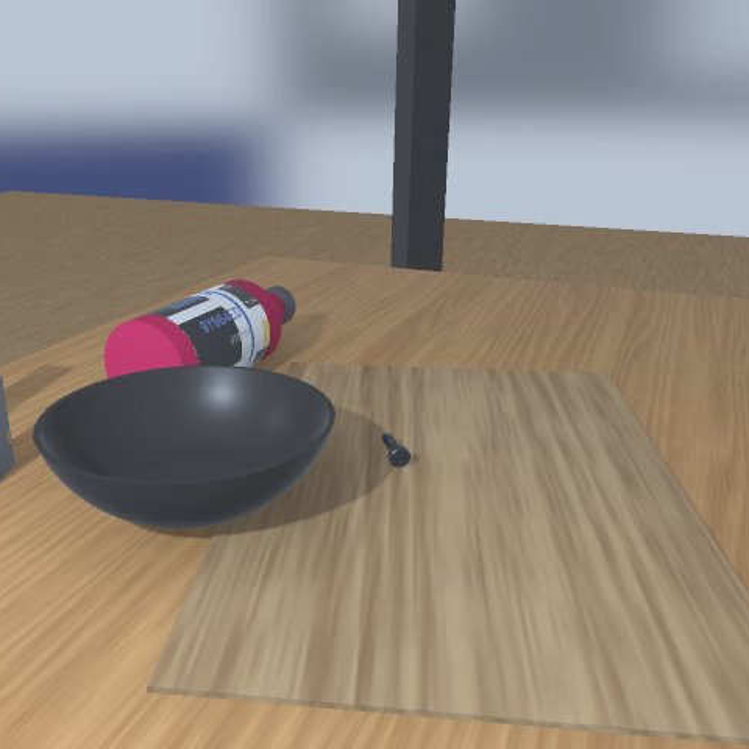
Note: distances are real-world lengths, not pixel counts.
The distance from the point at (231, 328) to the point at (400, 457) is 16cm.
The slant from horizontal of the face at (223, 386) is 64°.
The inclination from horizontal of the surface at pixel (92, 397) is 68°.
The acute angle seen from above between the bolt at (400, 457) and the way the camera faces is 15°.
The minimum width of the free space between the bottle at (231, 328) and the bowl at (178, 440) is 2cm.
